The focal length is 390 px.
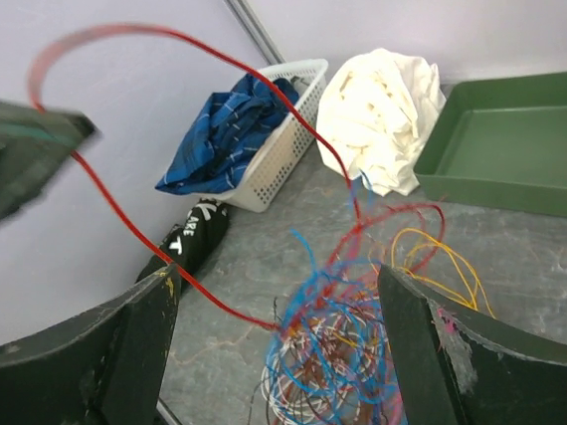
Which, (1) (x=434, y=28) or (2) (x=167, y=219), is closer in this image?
(1) (x=434, y=28)

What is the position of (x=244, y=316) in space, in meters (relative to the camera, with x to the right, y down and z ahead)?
(-0.063, 0.167, 0.623)

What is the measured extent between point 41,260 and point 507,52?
87.8 centimetres

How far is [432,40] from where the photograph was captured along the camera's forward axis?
0.671 metres

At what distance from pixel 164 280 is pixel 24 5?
28.33 inches

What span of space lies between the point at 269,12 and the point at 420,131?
1.499ft

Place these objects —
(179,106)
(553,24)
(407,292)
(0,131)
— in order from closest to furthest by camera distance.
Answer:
1. (407,292)
2. (0,131)
3. (553,24)
4. (179,106)

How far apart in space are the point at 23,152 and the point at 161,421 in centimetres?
52.0

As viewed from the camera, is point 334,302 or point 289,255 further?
point 289,255

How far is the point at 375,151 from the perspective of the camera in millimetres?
612

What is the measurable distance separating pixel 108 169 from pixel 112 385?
2.463 feet

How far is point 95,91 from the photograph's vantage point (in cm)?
72.2

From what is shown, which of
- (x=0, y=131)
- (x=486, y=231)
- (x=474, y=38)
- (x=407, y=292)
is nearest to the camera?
(x=407, y=292)

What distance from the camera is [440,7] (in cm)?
61.3

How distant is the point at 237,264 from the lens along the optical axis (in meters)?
0.709

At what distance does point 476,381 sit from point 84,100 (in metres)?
0.791

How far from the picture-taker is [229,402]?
544 millimetres

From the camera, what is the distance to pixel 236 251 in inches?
28.76

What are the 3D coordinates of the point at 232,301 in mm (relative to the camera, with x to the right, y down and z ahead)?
(-87, 151, 660)

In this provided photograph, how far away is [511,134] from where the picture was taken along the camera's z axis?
55.0 cm

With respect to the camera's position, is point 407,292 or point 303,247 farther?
point 303,247

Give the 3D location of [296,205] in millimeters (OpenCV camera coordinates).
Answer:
(25, -12, 715)

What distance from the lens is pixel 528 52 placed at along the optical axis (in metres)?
0.592
